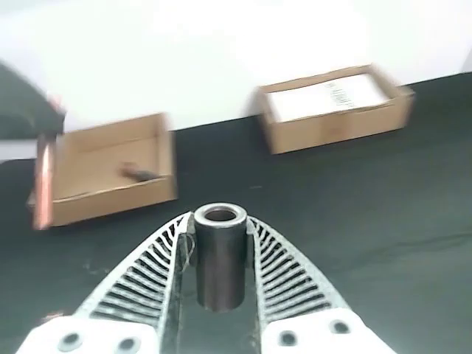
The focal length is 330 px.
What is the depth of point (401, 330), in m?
0.282
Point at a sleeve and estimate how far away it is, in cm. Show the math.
Location: (220, 261)
Opposite edges: (221, 203), (221, 311)
Apparent size = 311 - 203 = 108 px
Physical size: about 4.3 cm
Distance from the camera = focal length * physical size / apparent size = 330 * 4.3 / 108 = 13.1 cm
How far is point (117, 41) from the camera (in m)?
0.480
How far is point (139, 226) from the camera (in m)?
0.429
